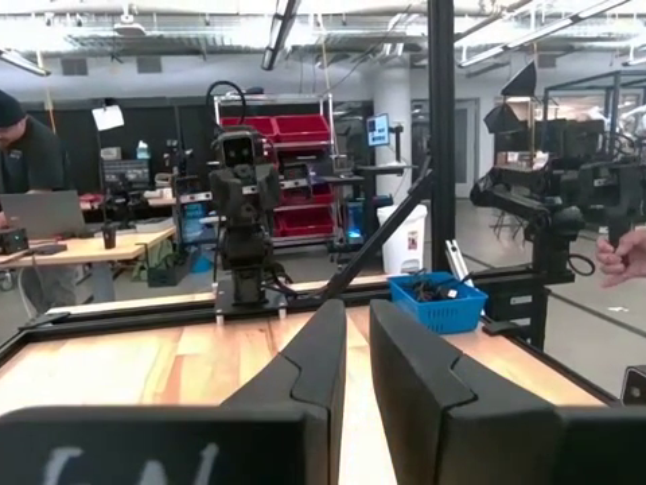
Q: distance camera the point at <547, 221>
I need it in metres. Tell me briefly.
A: It's 0.85 meters away.
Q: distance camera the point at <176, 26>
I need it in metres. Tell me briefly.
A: Roughly 4.48 meters.
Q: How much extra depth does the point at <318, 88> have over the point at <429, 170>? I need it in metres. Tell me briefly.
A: By about 4.12 meters.
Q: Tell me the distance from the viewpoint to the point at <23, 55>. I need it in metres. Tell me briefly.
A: 4.42 meters from the camera.
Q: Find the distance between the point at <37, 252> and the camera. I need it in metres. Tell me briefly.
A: 1.76 meters from the camera.
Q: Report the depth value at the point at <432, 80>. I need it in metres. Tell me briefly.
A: 0.77 meters or so.
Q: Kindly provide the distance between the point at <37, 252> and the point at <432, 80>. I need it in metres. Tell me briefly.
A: Best guess: 1.72 meters.
